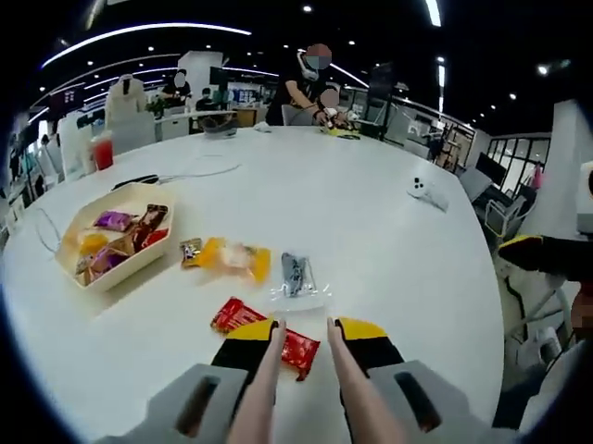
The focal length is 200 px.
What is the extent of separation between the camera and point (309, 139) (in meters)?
0.86

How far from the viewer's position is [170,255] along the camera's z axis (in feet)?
0.60

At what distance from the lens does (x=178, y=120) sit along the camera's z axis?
184.6 cm

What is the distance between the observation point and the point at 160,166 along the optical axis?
390 mm

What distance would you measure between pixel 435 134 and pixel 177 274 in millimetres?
5653

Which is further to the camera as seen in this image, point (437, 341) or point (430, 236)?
point (430, 236)

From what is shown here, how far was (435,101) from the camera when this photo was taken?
3653 millimetres

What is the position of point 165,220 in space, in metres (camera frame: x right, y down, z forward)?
(-0.178, -0.011, 0.209)

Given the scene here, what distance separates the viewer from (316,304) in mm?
165

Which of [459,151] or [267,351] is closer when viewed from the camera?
[267,351]

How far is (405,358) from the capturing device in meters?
0.13

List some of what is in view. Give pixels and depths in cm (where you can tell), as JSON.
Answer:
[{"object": "cream tray-like container", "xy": [69, 253]}, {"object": "clear-wrapped dark snack", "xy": [296, 275]}, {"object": "red snack packet", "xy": [299, 351], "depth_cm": 12.0}, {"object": "orange-and-yellow packet", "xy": [233, 257], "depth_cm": 17.5}, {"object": "wide white table", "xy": [371, 231], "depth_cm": 28.3}]

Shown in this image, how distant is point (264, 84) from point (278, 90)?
4.59 meters

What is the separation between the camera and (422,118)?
4.15m

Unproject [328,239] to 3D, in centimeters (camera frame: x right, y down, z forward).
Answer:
(3.4, 1.3, 25.4)

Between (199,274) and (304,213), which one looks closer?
(199,274)

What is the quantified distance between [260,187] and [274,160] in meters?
0.18

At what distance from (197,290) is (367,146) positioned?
43.08 inches
